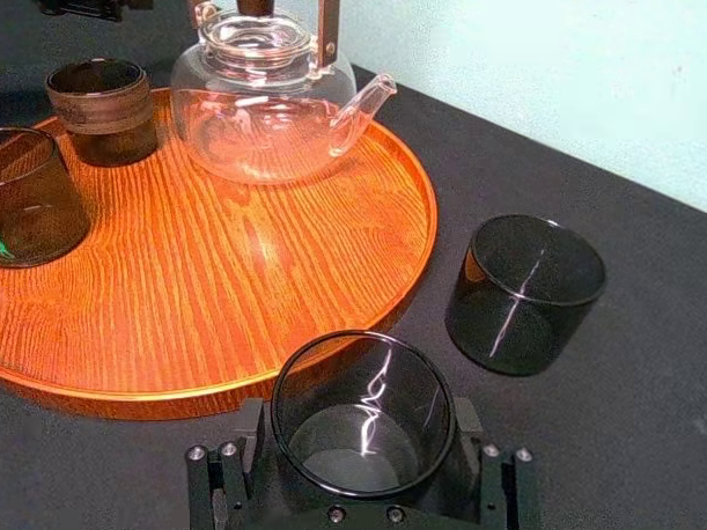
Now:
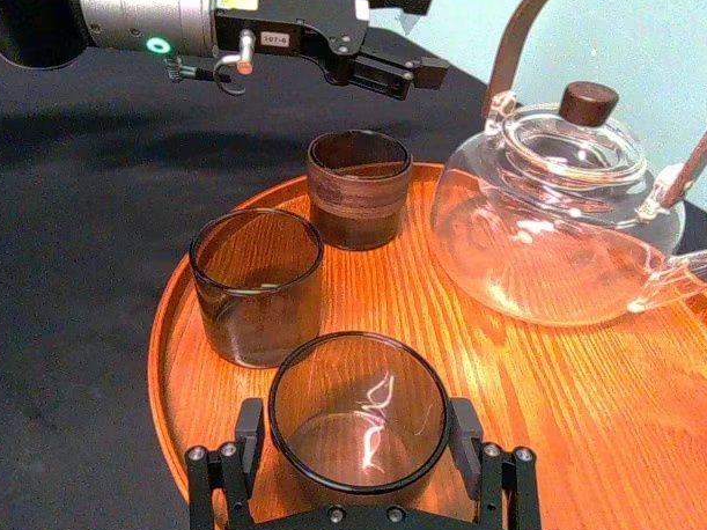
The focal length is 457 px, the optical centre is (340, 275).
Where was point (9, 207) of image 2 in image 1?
out of view
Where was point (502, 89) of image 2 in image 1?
[201, 1]
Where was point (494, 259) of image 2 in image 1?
[221, 138]
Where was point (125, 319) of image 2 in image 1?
out of view
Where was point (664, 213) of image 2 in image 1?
[329, 74]
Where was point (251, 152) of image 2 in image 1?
[7, 104]
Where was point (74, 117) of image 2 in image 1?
out of view
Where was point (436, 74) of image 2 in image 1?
out of view
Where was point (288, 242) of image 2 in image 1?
[36, 158]
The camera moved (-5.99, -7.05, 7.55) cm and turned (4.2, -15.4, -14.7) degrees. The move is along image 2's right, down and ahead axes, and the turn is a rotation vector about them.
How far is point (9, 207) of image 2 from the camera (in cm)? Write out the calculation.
In image 1: out of view, so can't triangulate
Estimated depth ≈ 34.8 cm
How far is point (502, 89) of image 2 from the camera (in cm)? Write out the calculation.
In image 1: (201, 1)
Lens distortion: small
Without the rotation = (201, 1) rotated by (-4.2, 15.4, 14.7) degrees = (394, 41)
Shift in x = 394 - 502 = -108 px
Pixels from centre = 394 - 340 = 54 px
Depth = (focal length · move right - pixels from centre · move ahead) / shift = (457 · (-5.99) - 54 · 7.55) / (-108) = (-2737.43 - 407.7) / (-108) = -3145.13 / (-108) = 29.1 cm
